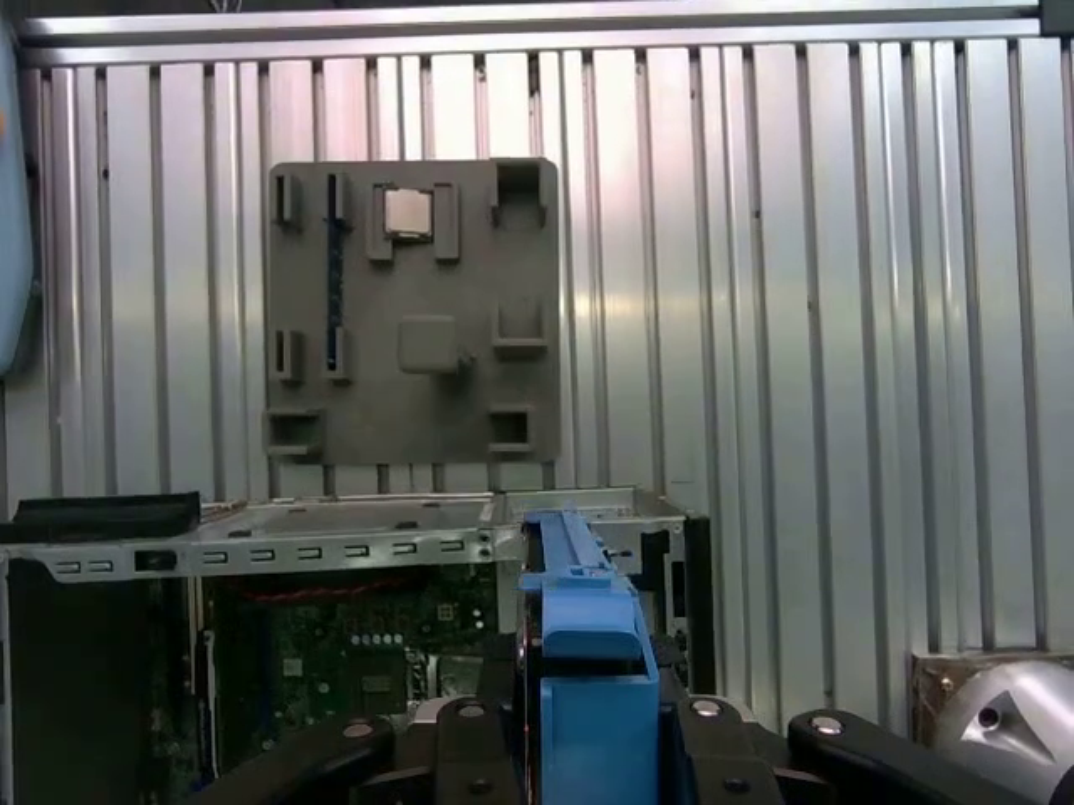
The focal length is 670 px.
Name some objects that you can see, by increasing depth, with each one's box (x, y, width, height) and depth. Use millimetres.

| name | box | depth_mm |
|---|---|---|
| black plastic part | [188, 716, 206, 89] | 98 |
| black plastic part | [789, 709, 241, 96] | 103 |
| light blue plastic object | [522, 512, 138, 293] | 121 |
| black plastic part | [685, 517, 32, 176] | 312 |
| black plastic part | [0, 491, 201, 54] | 329 |
| silver metal cylinder | [933, 661, 141, 144] | 434 |
| green motherboard | [205, 565, 292, 206] | 460 |

